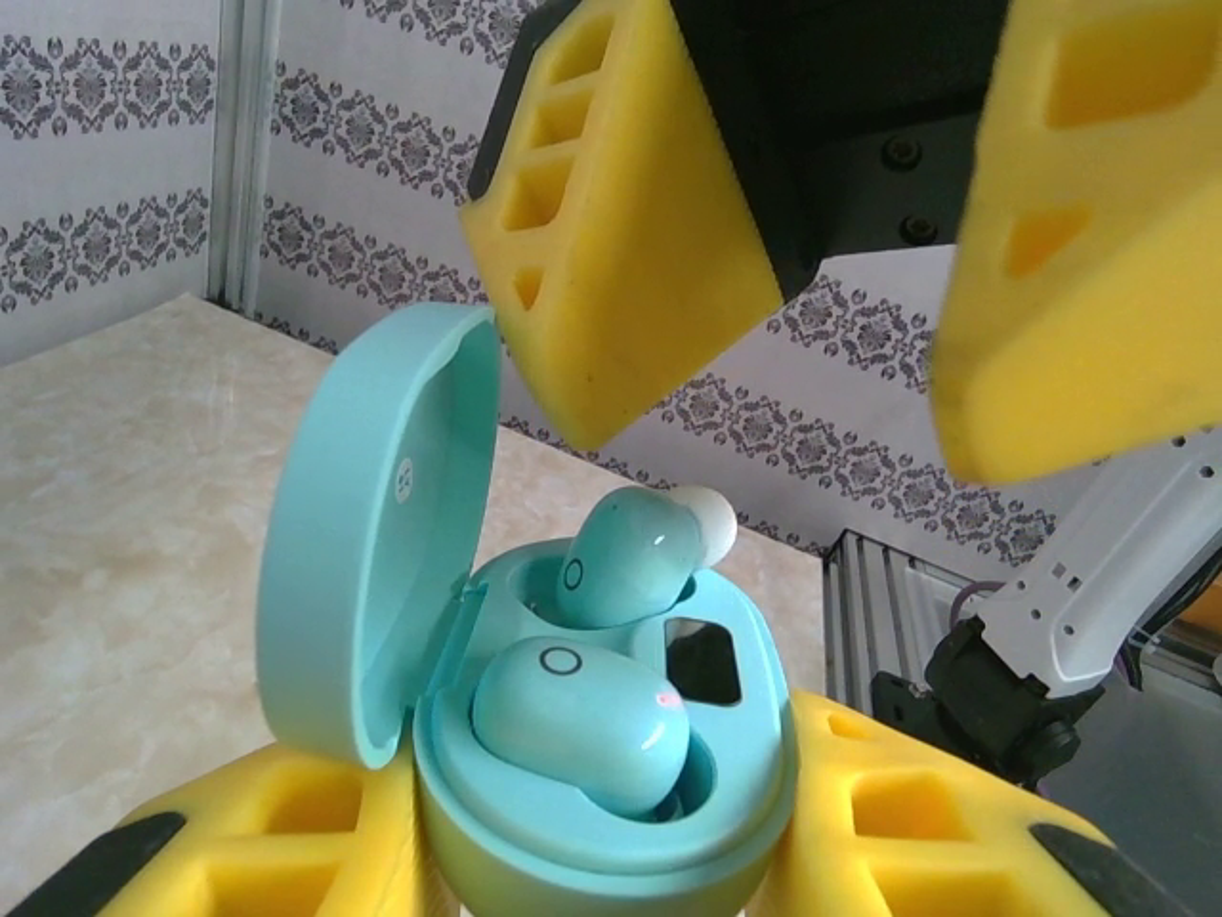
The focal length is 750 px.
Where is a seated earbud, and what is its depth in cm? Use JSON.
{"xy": [575, 715], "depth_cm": 7.5}
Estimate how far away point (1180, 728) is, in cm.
68.8
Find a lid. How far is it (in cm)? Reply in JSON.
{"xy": [375, 524], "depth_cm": 6.4}
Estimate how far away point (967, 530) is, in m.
0.764
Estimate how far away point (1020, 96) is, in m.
0.062
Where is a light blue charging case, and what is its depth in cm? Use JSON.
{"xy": [379, 635], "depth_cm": 8.4}
